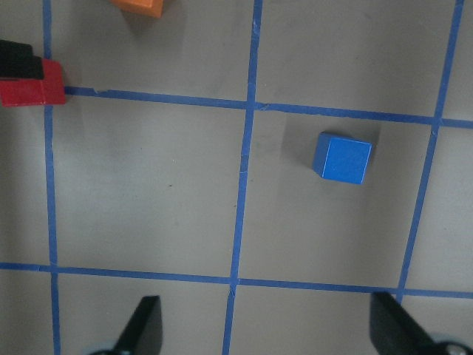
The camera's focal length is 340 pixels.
gripper has to go right for the red block at [28, 92]?
a. Yes
b. No
b. No
The red block at [28, 92]: how far in front of the fingers, along the direction the hand points?
a. 219 millimeters
b. 366 millimeters
c. 611 millimeters
a. 219 millimeters
Determine the vertical component, in the gripper camera image, of the red block at [28, 92]'s offset from the gripper's pointing line.
a. up by 125 millimeters
b. down by 125 millimeters
a. up by 125 millimeters
